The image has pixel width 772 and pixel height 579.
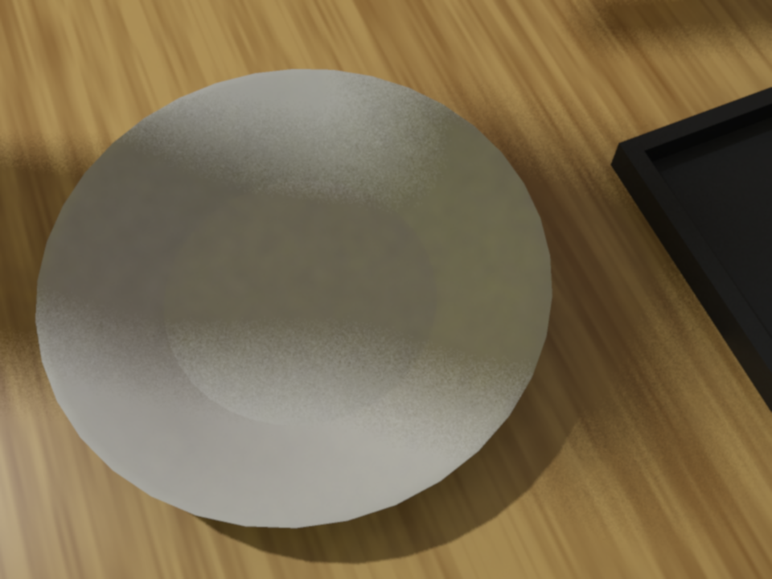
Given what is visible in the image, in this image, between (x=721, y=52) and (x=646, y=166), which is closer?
(x=646, y=166)

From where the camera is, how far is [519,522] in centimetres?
26.9

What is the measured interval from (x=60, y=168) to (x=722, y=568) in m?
0.264

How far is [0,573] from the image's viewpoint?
0.264 m

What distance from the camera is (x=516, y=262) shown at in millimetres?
289

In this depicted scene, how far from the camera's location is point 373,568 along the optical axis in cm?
26.4

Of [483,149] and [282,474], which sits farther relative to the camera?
[483,149]

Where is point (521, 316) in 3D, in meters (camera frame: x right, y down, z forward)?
(0.043, 0.009, 0.279)

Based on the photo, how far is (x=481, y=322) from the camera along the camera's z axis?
0.940 feet

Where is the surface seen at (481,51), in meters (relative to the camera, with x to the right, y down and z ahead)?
(0.038, -0.095, 0.353)

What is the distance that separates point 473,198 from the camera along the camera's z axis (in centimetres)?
30.4

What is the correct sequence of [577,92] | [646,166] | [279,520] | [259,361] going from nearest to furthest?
[279,520] → [259,361] → [646,166] → [577,92]

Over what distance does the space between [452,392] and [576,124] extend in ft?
0.410

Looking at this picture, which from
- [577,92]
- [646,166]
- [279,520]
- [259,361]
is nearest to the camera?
[279,520]

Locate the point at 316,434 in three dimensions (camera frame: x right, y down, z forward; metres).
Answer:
(-0.022, 0.045, 0.276)

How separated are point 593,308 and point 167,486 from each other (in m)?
0.150

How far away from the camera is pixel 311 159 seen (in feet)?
1.055

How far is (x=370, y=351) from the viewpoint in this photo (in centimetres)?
29.1

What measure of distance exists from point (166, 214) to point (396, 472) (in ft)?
0.408

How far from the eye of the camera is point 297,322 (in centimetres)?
29.6

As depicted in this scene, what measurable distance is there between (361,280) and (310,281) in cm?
1.8

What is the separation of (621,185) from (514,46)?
0.075 m

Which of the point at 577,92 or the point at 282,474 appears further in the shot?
the point at 577,92
